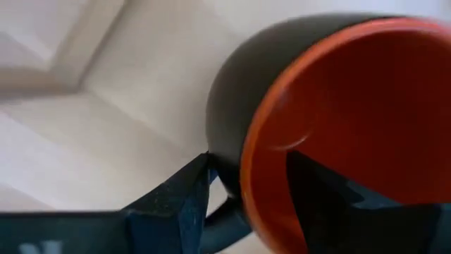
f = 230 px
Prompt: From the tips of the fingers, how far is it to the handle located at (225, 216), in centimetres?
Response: Close to 2.5 cm.

